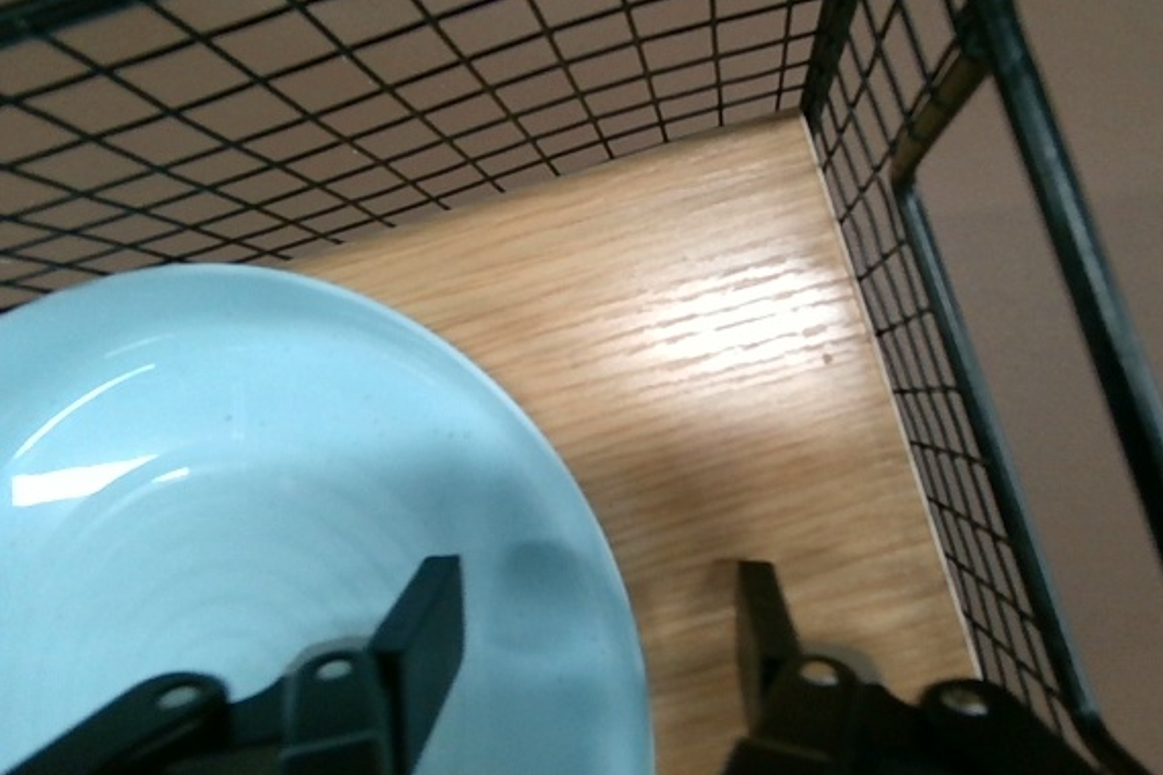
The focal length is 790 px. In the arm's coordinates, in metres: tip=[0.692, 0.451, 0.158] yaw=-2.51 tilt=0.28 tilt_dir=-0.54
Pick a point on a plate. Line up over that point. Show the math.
Plate: pixel (241, 449)
Going straight down, the gripper lands at: (606, 602)
Error right in the picture ≈ -0.083 m
Error up in the picture ≈ 0.032 m
Picture right, in the arm's axes = (cos(yaw), sin(yaw)) = (cos(-2.51), sin(-2.51)) = (-0.807, -0.590)
Picture up, in the arm's axes = (-sin(yaw), cos(yaw)) = (0.590, -0.807)
Move = error right * picture right + error up * picture up = -0.083 * (-0.807, -0.590) + 0.032 * (0.590, -0.807) = (0.086, 0.023) m
New position = tip + move = (0.692, 0.451) + (0.086, 0.023) = (0.778, 0.474) m
Distance to move = sqrt(0.086^2 + 0.023^2) = 0.089 m
Lined up already (within 0.02 m)? 0.089 >= 0.02, so no
